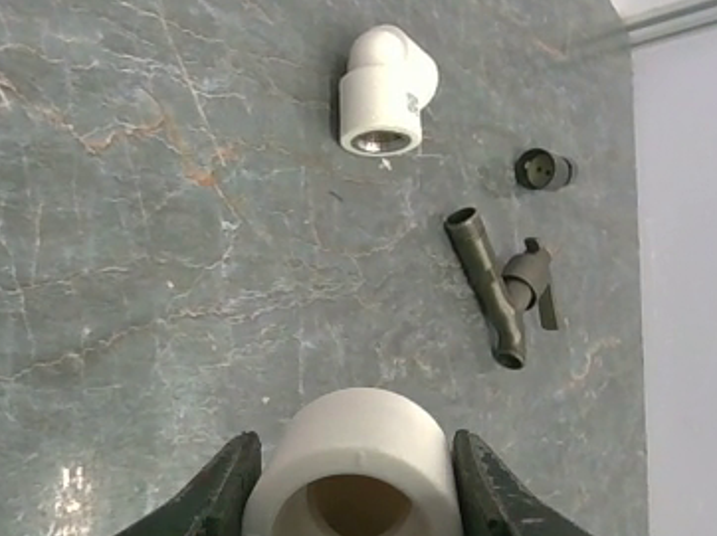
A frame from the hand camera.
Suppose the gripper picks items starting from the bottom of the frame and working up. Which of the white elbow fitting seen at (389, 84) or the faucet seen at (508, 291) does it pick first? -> the faucet
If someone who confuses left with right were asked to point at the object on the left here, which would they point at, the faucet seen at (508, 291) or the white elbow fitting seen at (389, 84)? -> the faucet
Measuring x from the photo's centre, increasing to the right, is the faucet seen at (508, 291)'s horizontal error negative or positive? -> positive
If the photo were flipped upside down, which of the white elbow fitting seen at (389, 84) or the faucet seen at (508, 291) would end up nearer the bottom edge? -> the white elbow fitting
